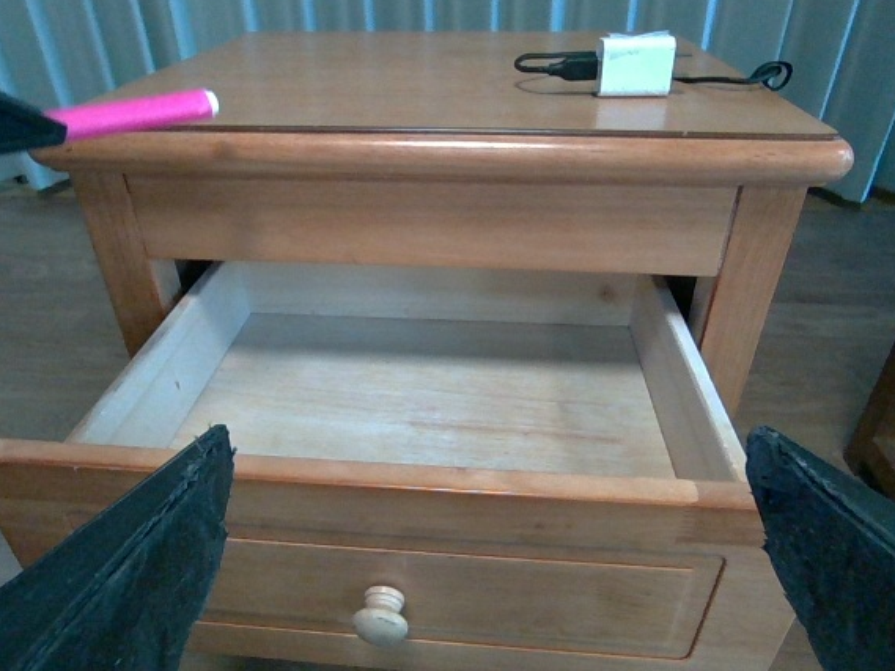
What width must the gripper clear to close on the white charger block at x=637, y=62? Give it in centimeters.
4.7 centimeters
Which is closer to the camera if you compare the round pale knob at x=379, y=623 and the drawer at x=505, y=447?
The round pale knob
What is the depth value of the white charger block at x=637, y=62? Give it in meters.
0.409 meters
